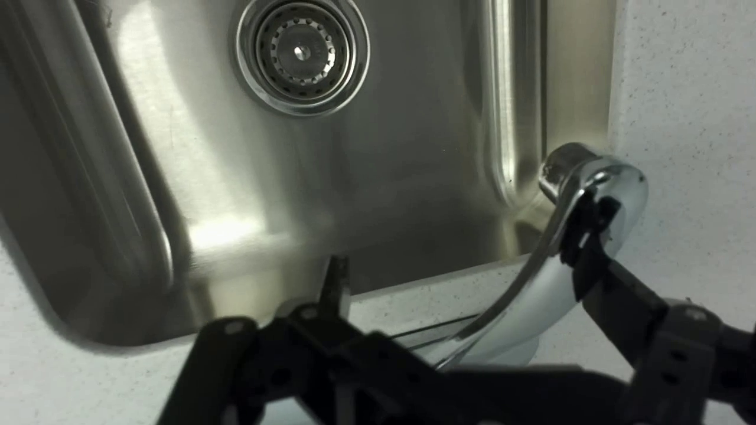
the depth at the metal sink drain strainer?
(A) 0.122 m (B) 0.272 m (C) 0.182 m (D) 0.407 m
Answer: D
